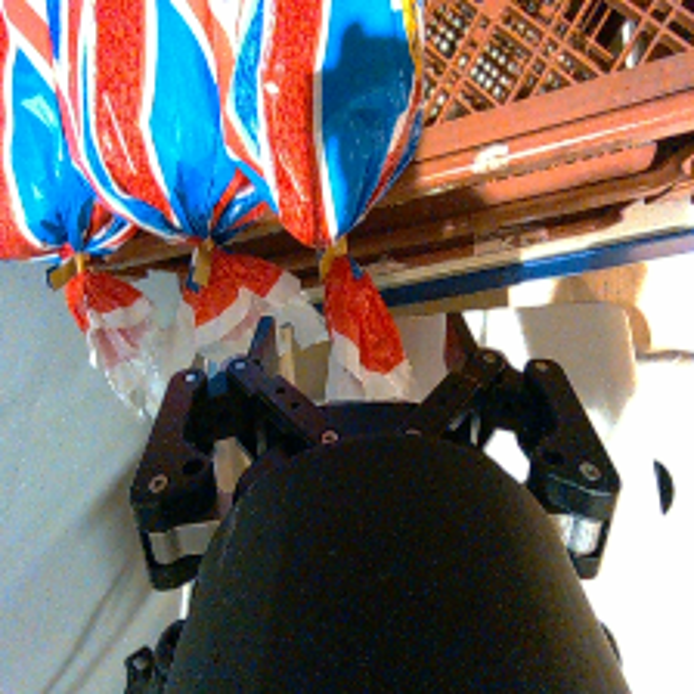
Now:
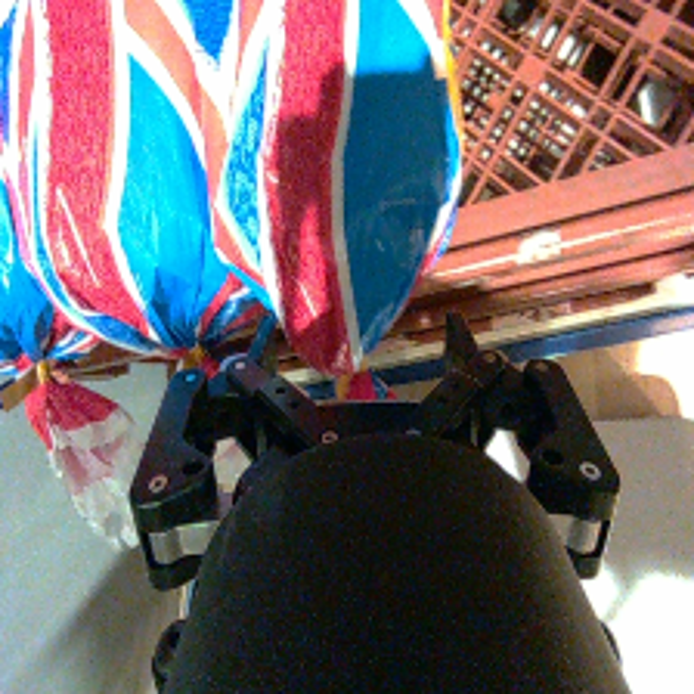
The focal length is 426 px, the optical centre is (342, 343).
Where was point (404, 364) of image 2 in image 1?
[394, 286]
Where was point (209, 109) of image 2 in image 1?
[219, 34]
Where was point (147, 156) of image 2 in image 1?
[171, 70]
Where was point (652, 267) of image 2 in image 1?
[609, 190]
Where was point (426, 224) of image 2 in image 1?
[386, 127]
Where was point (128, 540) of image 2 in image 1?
[151, 412]
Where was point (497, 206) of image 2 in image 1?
[460, 124]
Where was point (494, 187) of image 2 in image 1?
[459, 108]
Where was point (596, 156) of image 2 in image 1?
[543, 82]
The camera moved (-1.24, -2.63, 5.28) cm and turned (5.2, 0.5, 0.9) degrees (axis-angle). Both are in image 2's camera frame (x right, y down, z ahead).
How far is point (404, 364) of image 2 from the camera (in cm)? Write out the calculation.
In image 1: (394, 286)
Lens distortion: too large to triangulate
Depth ≈ 55.7 cm
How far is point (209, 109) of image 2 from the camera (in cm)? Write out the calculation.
In image 1: (219, 34)
Lens distortion: too large to triangulate
Depth ≈ 16.7 cm
